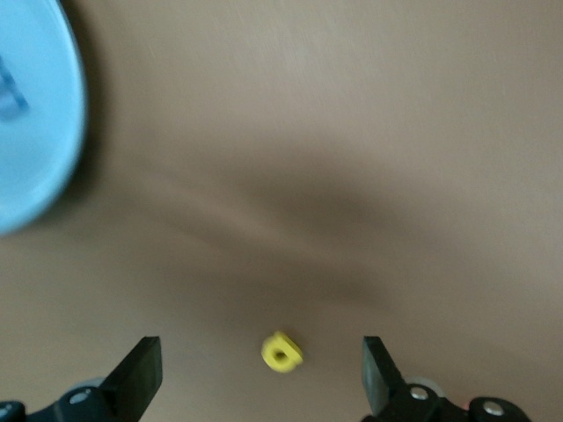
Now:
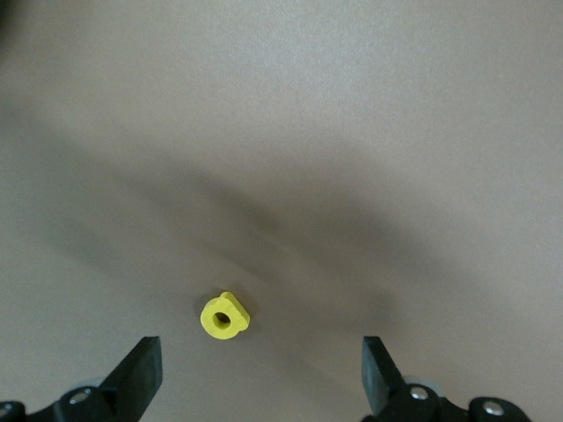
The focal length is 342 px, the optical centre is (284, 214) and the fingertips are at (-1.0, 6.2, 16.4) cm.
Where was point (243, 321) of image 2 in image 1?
[296, 354]
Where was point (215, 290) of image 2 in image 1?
[270, 332]
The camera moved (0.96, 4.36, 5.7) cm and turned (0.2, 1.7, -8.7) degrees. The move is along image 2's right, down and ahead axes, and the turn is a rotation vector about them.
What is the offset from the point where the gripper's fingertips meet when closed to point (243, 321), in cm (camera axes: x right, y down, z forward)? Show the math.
Same point in image 1: (296, 354)
Lens distortion: small
Corrected for the turn = (296, 354) rotated by (-0.2, -1.7, 8.7) degrees = (264, 355)
Shift in y = 355 − 321 = 34 px
Pixels from centre = 355 − 214 = 141 px
Depth = (focal length × move down − pixels from centre × move ahead) ÷ shift = (342 × 4.36 − 141 × 5.7) ÷ 34 = (1491.12 − 803.7) ÷ 34 = 687.42 ÷ 34 = 20.2 cm
Right of the camera = (x − centre x) × depth ÷ focal length = (243 − 284) × 20.2 ÷ 342 = -2.4 cm
Down from the camera = (y − centre y) × depth ÷ focal length = (321 − 214) × 20.2 ÷ 342 = 6.3 cm
Offset = (right, down, depth) − fingertips = (-2.4, 6.3, 20.2) − (-1.0, 6.2, 16.4) = (-1.4, 0.1, 3.8) cm
Between the fingers? no
